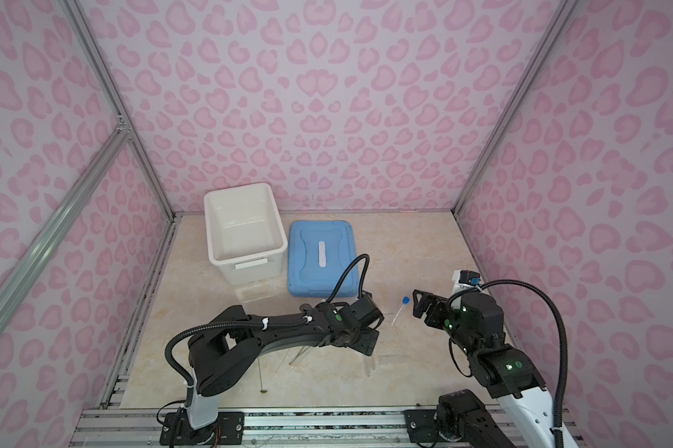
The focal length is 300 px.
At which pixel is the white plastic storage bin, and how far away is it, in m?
(245, 236), 1.154 m
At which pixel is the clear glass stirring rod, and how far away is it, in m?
(283, 359), 0.863 m
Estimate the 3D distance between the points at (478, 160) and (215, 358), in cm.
109.0
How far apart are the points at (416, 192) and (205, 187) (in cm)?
83.0
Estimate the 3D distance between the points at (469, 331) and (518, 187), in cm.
63.0
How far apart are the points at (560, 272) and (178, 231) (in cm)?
124.3
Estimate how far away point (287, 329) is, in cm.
53.0
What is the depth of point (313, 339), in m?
0.58
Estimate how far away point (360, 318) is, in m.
0.66
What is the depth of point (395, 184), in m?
1.17
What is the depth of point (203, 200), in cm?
103.8
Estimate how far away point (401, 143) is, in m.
1.03
